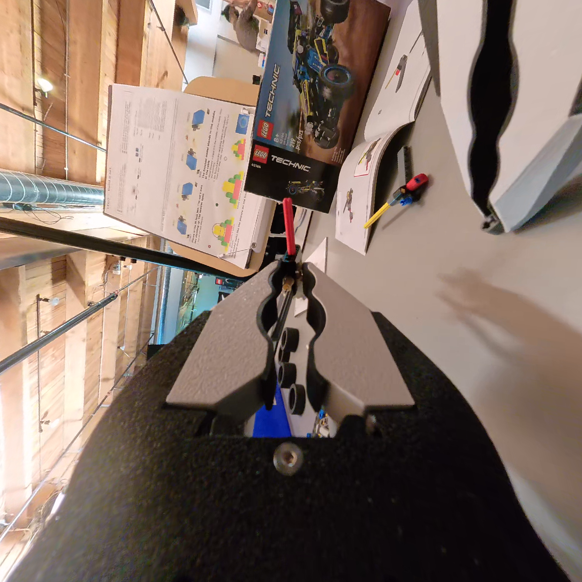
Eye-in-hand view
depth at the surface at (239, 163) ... 46 centimetres.
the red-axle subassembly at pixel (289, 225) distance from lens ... 13 centimetres.
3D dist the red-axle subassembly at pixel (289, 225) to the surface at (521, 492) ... 16 centimetres.
